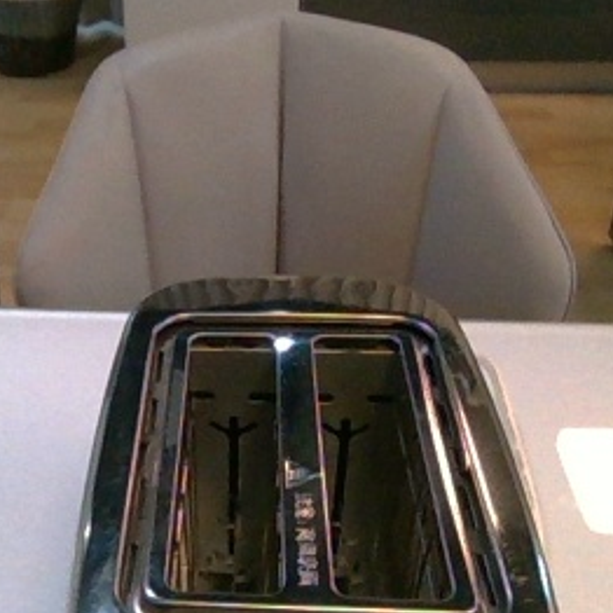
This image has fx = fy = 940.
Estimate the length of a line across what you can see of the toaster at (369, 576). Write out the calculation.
True span ≈ 15.0 cm
Endpoints: (73, 576), (546, 576)
Span in the image = 546 - 73 = 473 px
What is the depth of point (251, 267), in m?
0.929
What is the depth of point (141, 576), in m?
0.296
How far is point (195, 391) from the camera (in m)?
0.426
